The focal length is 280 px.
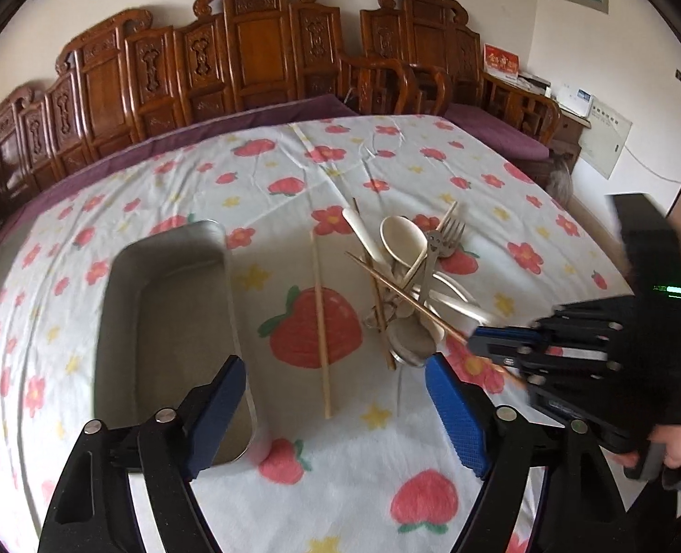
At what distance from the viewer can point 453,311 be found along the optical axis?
245 millimetres

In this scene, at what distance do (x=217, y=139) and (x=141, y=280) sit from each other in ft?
1.289

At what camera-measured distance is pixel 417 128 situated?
1.810 feet

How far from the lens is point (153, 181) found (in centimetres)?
39.9

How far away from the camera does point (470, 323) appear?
0.236 m

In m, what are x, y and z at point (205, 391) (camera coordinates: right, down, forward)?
(-0.046, 0.039, 0.082)

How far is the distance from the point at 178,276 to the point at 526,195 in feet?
1.756

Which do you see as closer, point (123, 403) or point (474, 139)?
point (123, 403)

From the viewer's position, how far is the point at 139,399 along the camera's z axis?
0.575ft

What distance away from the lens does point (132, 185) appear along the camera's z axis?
1.313 ft

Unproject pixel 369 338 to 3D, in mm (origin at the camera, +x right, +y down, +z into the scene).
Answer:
(24, 51, 227)

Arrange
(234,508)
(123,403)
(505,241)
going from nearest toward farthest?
(234,508) < (123,403) < (505,241)

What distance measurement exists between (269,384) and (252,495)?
87 mm

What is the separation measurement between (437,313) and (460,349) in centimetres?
4.0

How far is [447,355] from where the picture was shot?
216 mm

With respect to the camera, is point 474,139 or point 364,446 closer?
point 364,446

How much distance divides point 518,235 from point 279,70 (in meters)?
1.112

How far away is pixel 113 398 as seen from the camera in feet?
0.472

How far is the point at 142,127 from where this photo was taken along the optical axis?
0.845 m

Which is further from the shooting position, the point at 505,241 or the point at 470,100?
the point at 470,100

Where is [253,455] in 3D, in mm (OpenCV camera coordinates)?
(-50, 104, 134)

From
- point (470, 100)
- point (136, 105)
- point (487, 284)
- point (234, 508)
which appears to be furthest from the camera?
point (470, 100)

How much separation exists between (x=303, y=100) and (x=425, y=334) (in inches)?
44.79
